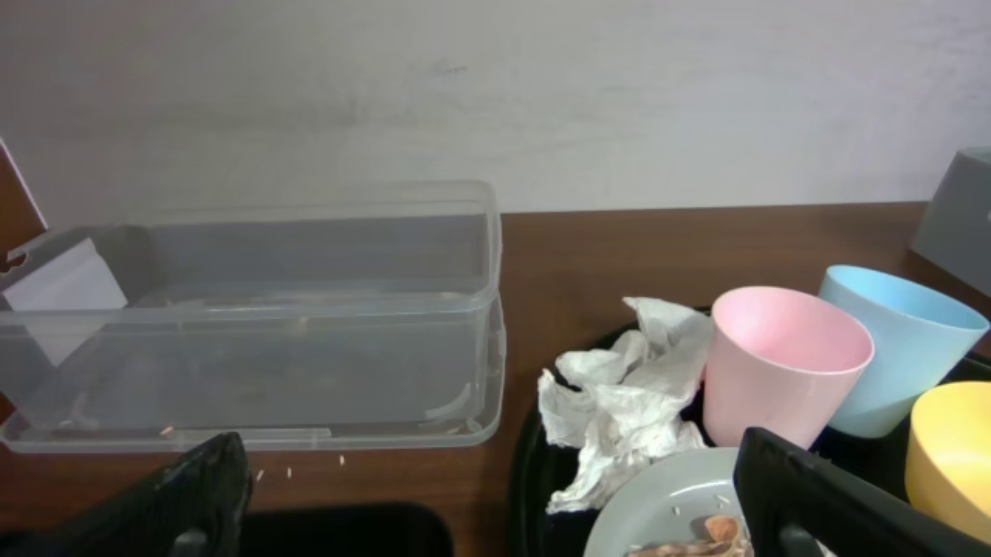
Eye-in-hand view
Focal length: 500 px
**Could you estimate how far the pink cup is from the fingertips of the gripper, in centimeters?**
roughly 20.0 cm

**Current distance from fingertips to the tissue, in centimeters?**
roughly 20.8 cm

